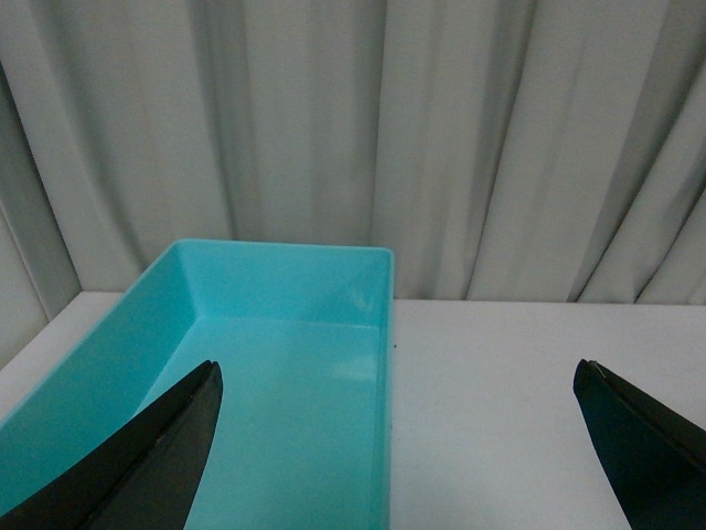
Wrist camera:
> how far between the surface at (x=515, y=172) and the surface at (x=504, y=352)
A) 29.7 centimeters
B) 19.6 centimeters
B
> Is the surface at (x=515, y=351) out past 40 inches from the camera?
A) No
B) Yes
A
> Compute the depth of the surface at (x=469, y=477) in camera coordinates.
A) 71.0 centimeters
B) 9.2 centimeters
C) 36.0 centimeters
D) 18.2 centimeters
C
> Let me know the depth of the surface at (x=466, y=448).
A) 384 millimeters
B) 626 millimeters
A
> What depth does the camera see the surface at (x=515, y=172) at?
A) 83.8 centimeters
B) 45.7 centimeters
B
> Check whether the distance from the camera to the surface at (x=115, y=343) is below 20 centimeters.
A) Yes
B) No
B
